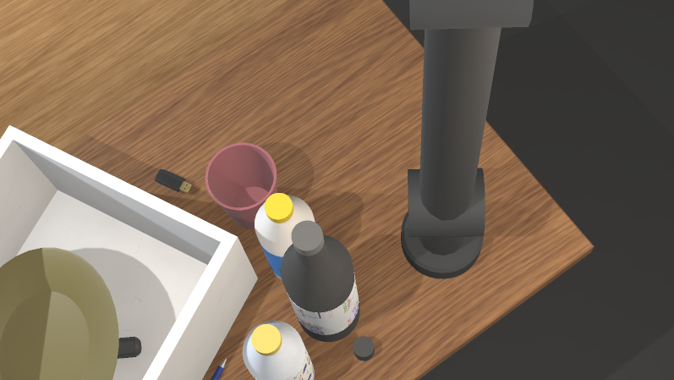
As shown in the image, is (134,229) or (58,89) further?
(58,89)

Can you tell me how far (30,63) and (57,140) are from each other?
0.770 ft

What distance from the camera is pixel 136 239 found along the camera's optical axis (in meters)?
1.332

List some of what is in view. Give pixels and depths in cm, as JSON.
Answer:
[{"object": "cup", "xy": [241, 181], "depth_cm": 132.7}, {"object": "plug", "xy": [172, 181], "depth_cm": 135.0}, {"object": "bottle", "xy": [278, 359], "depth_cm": 110.2}, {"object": "cap", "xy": [364, 348], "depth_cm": 124.6}]

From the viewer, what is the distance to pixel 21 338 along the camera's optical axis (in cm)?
119.6

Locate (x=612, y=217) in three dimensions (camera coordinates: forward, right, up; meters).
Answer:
(2.266, 0.582, -0.059)

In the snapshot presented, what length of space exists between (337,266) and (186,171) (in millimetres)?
355

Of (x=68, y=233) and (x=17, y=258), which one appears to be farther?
(x=68, y=233)

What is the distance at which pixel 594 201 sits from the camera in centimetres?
228.1

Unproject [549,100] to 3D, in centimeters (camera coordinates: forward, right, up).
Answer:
(236.7, 46.9, 19.8)

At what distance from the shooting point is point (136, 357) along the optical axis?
128.1 centimetres

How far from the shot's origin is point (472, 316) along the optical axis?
127.6 cm

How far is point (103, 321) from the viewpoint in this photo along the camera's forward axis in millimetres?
1140

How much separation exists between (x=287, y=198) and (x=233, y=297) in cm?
17.1

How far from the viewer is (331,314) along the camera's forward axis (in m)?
1.151

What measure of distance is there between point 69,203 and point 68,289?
20.4 centimetres

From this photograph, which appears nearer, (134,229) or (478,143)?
(478,143)

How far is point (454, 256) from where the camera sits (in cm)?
126.7
